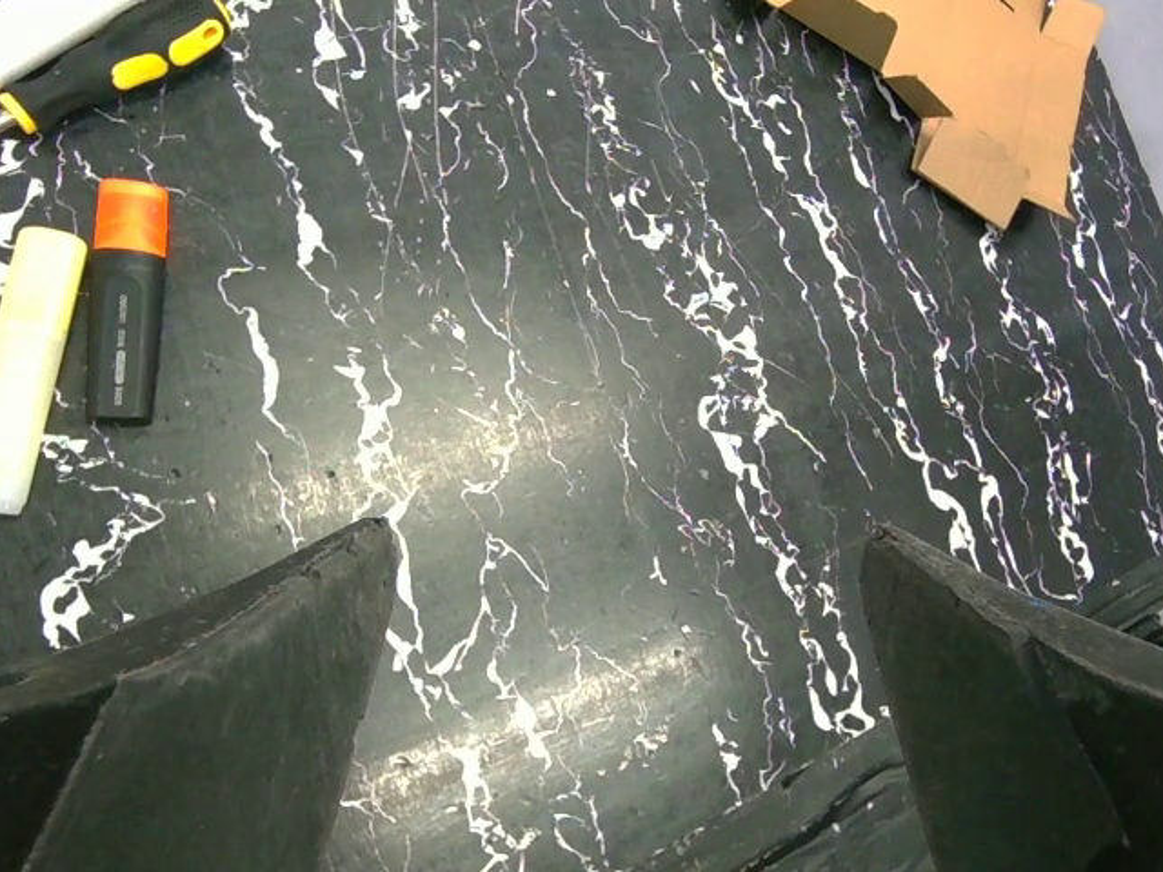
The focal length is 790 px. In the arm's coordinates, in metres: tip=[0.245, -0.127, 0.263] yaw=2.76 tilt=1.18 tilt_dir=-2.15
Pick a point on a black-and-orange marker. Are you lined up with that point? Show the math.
Black-and-orange marker: at (124, 264)
Going straight down, the gripper lands at: (403, 602)
Offset right in the image: about -0.131 m
Offset up in the image: about 0.137 m
Image right, in the arm's axes = (cos(yaw), sin(yaw)) = (cos(2.76), sin(2.76)) = (-0.928, 0.372)
Image up, in the arm's axes = (-sin(yaw), cos(yaw)) = (-0.372, -0.928)
Move = offset right * image right + offset up * image up = -0.131 * (-0.928, 0.372) + 0.137 * (-0.372, -0.928) = (0.071, -0.176) m
Goal = tip + move = (0.245, -0.127) + (0.071, -0.176) = (0.316, -0.303) m
Distance to move = sqrt(0.071^2 + (-0.176)^2) = 0.190 m
Lined up (within 0.02 m)? 0.190 >= 0.02, so no
